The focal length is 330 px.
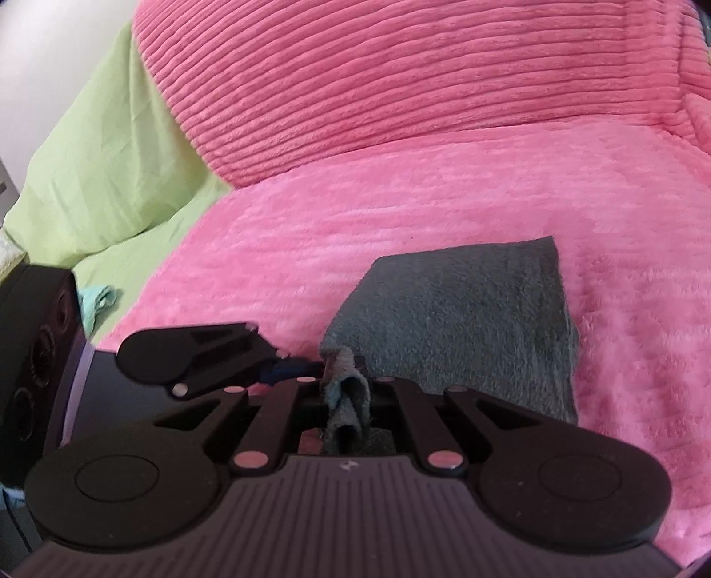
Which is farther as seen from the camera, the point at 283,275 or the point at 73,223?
the point at 73,223

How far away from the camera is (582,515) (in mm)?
32

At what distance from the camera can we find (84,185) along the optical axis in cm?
62.6

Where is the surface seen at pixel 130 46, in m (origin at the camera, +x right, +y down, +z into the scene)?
(-0.384, -0.416, 0.383)

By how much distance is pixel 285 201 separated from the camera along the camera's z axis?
402 mm

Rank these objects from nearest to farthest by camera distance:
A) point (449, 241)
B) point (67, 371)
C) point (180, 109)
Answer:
1. point (67, 371)
2. point (449, 241)
3. point (180, 109)

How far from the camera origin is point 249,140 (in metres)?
0.459

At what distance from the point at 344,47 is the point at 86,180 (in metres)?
0.708

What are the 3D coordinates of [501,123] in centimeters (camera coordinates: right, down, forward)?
(19.8, -20.0, 35.8)

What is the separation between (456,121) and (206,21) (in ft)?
1.224

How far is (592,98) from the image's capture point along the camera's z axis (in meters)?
0.297

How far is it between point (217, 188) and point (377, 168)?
0.351 meters

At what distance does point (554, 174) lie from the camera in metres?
0.259

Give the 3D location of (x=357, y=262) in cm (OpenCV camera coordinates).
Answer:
(0.9, -1.4, 26.2)

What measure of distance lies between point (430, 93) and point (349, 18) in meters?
0.138

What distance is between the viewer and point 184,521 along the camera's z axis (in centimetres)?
3.7

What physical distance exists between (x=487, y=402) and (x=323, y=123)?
42.1 cm

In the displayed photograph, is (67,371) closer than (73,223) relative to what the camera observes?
Yes

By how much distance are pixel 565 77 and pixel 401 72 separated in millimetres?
215

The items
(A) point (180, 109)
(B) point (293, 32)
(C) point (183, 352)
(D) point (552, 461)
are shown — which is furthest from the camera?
(A) point (180, 109)

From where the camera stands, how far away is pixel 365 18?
0.302 m

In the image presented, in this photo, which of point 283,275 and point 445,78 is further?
point 445,78

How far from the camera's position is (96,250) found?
780mm
